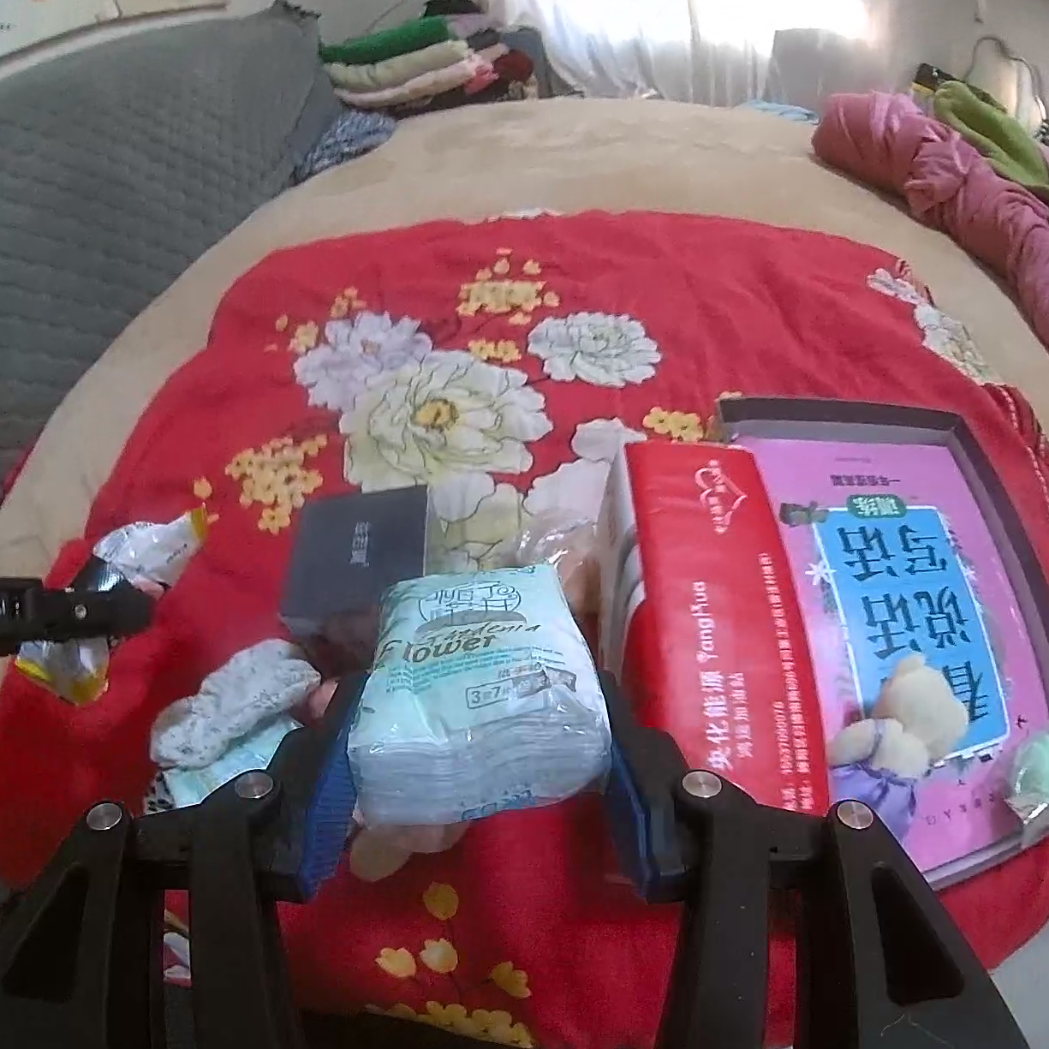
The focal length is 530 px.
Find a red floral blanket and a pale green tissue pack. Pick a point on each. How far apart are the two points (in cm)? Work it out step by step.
Red floral blanket: at (486, 363), depth ≈ 41.9 cm
Pale green tissue pack: at (482, 711), depth ≈ 9.7 cm
Difference across the image ≈ 18.2 cm
Depth difference = 41.9 - 9.7 = 32.2 cm
Distance = √(difference across the image² + depth difference²) = √(18.2² + 32.2²) = 37.0 cm
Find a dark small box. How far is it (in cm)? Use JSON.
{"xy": [358, 545], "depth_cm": 25.8}
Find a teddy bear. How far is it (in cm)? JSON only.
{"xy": [877, 758], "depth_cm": 17.2}
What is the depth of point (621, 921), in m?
0.182
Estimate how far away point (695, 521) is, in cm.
20.1
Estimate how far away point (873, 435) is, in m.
0.303
